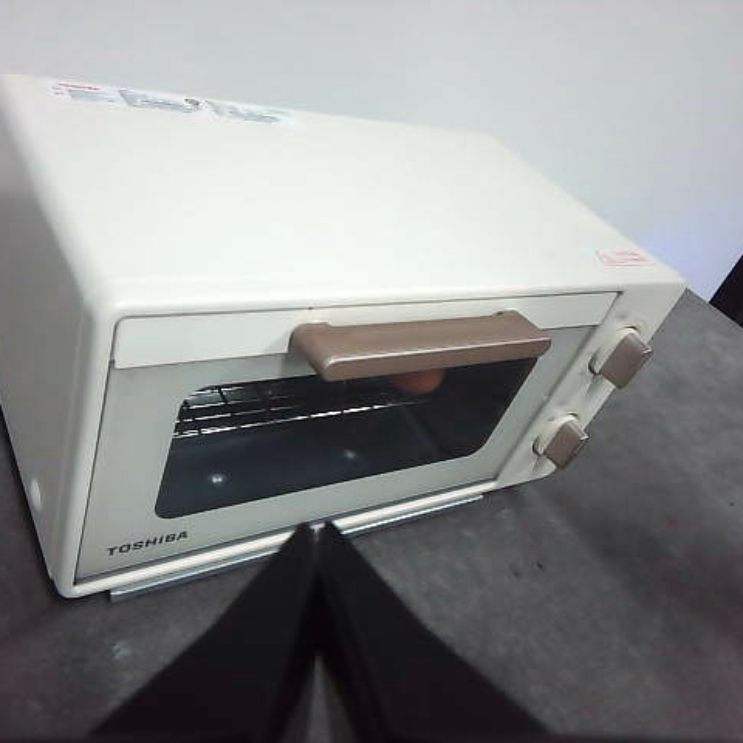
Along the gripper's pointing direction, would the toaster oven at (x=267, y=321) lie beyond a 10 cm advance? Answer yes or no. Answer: yes
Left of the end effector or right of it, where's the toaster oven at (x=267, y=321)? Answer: My answer: left.
